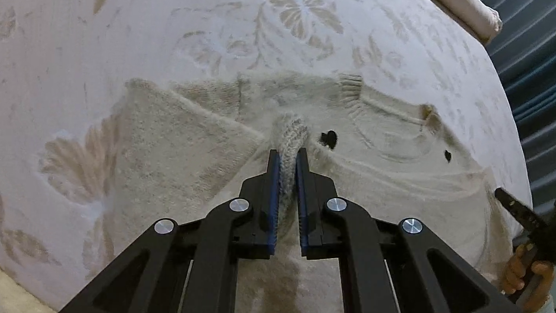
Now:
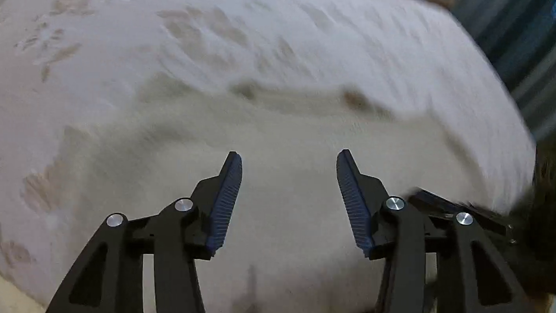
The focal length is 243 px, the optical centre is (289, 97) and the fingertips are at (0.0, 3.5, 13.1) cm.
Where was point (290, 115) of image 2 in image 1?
[378, 118]
